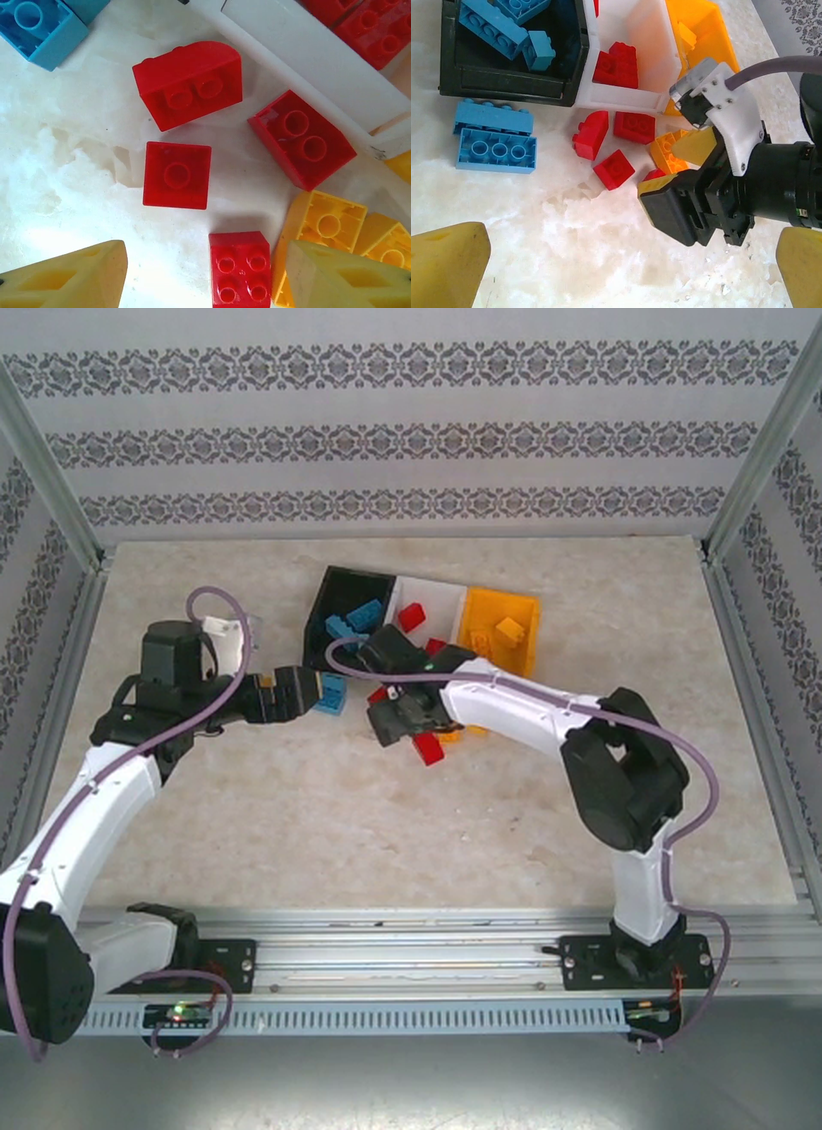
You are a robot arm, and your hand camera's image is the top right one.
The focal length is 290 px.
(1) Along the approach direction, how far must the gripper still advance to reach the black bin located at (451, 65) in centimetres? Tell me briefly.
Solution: Close to 16.2 cm.
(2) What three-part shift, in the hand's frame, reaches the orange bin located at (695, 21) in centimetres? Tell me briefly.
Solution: 9.9 cm to the right, 3.1 cm up and 43.0 cm forward from the fingertips.
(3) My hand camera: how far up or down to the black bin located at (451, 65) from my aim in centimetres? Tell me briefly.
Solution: Offset is 2.0 cm up.
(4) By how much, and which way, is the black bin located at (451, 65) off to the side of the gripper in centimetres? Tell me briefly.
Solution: Best guess: 14.7 cm to the left.
